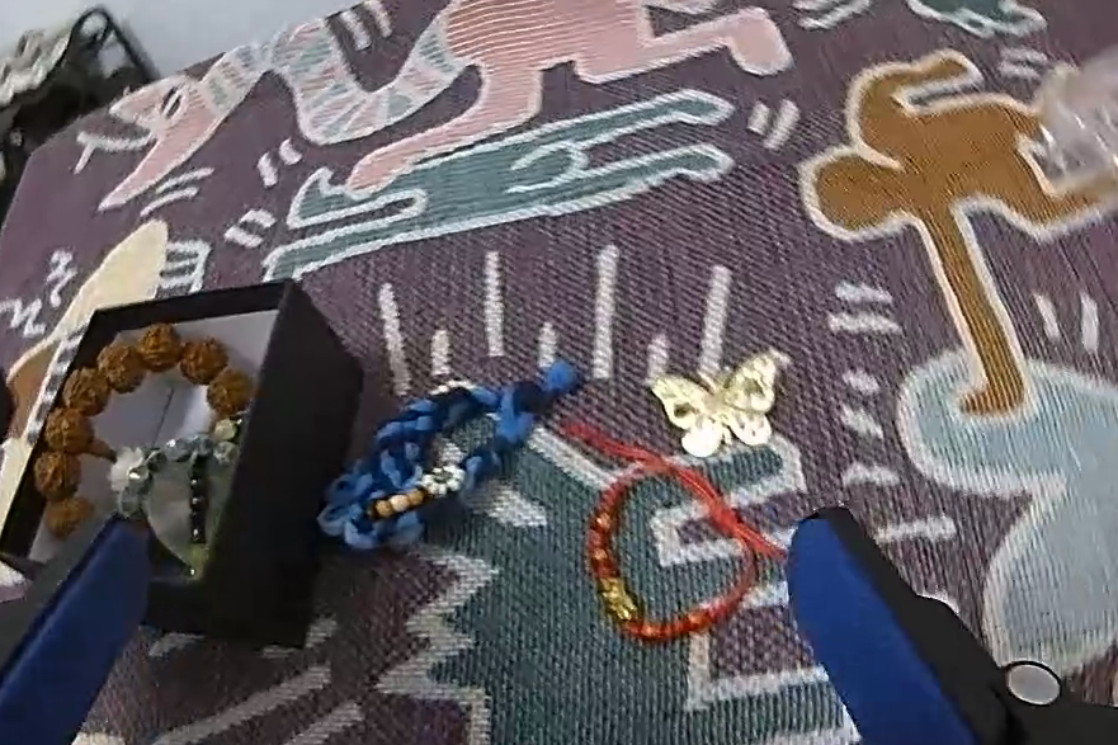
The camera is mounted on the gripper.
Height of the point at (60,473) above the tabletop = 5 cm.
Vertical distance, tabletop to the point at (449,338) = 0 cm.
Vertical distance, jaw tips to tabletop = 11 cm.
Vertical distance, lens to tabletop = 23 cm.
